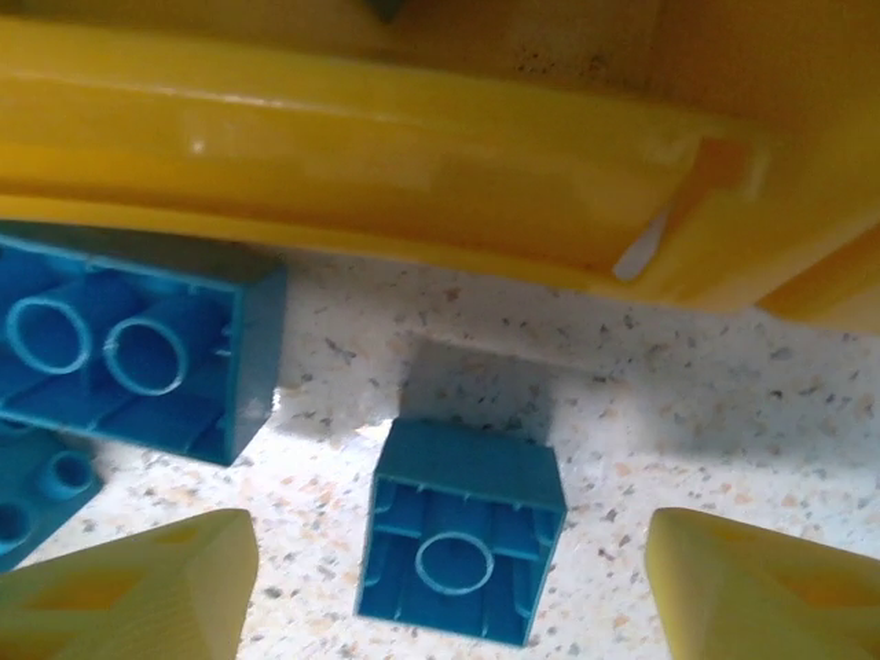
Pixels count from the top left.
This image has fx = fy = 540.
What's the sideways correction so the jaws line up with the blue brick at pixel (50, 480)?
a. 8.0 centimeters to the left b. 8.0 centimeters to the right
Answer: a
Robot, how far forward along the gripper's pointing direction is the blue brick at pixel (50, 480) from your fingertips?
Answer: 1.4 centimeters
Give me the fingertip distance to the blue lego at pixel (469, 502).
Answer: 0.7 centimeters
